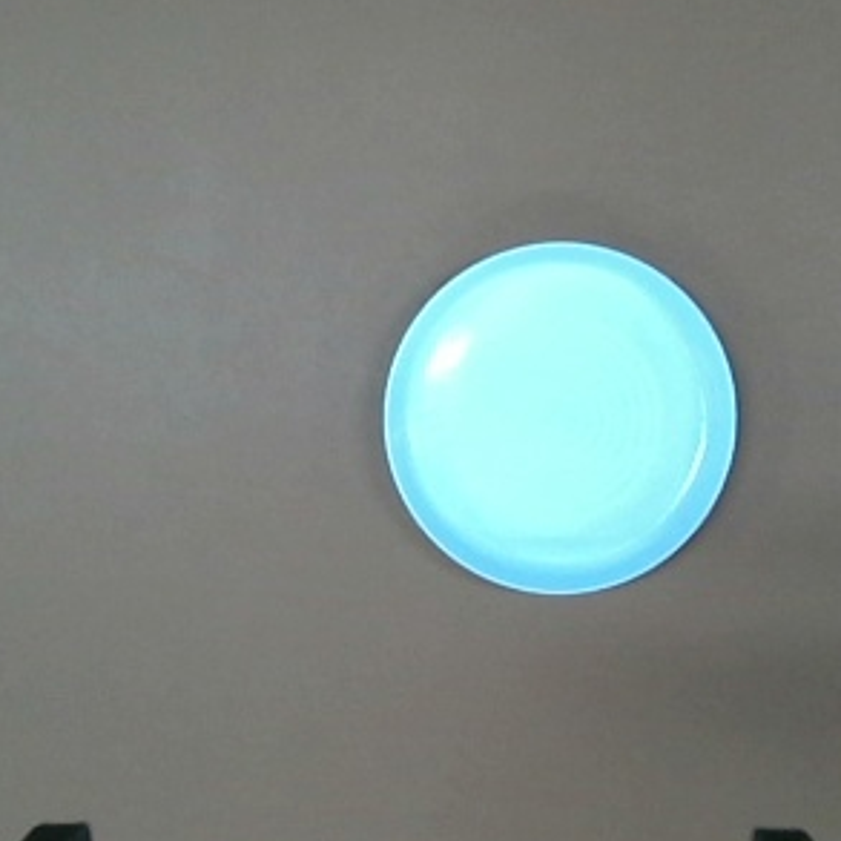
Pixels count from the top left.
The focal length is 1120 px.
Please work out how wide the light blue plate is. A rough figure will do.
0.19 m

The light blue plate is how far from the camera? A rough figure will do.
0.60 m

